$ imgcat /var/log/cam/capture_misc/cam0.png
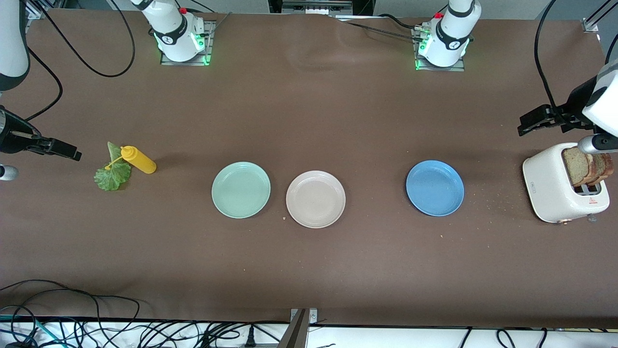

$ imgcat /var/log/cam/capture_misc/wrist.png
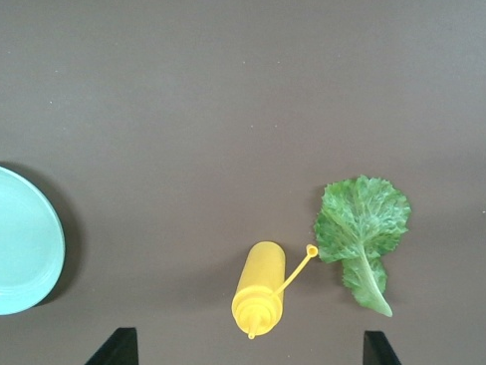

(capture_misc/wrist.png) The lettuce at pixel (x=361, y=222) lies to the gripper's right.
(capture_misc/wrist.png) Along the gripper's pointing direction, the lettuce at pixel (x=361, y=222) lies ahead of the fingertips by 30 centimeters.
